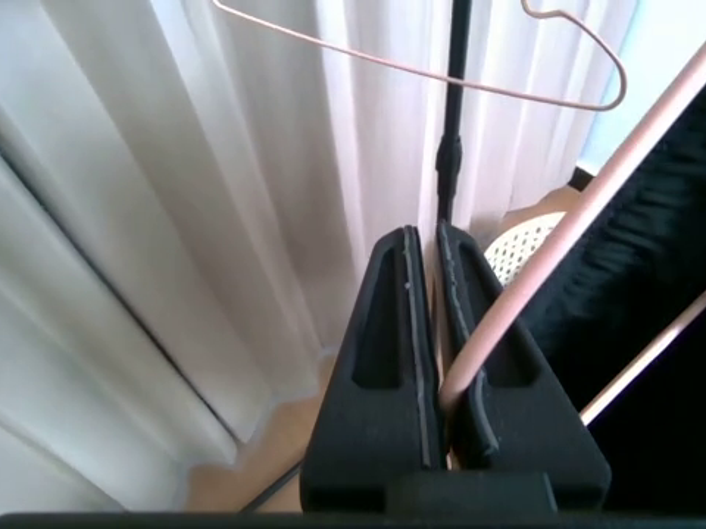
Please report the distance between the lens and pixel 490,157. 124.3 cm or so.
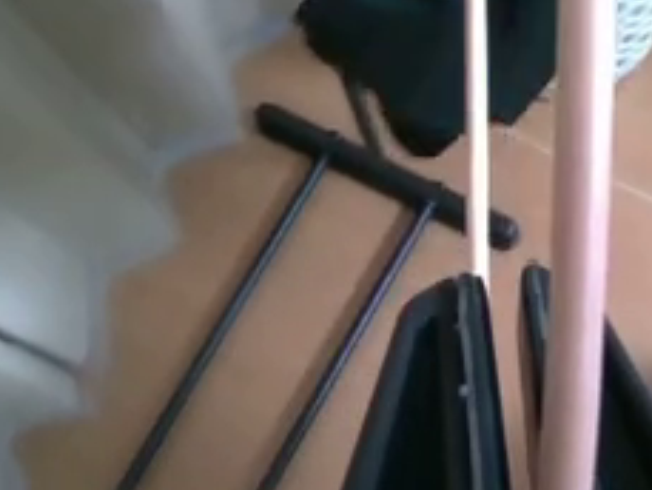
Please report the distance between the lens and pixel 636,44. 118.3 cm or so.
